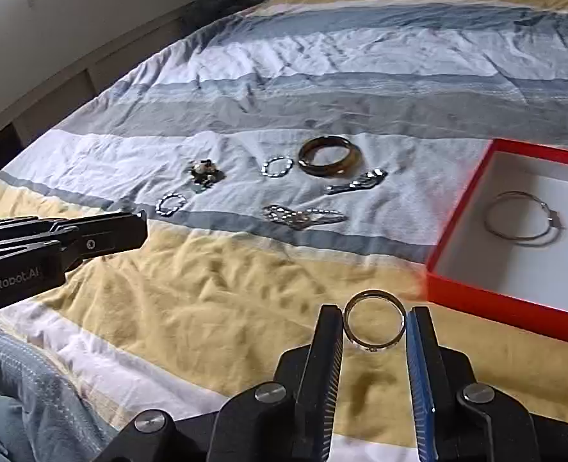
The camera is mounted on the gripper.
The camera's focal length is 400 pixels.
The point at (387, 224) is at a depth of thirty-eight centimetres.
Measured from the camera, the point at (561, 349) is twenty-two centimetres away.
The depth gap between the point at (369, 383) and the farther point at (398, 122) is twenty-six centimetres.
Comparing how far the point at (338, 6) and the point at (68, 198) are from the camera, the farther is the point at (338, 6).
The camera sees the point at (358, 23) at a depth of one hundred two centimetres.
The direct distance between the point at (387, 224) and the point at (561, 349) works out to twenty-one centimetres.
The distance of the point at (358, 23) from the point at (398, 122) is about sixty-eight centimetres.
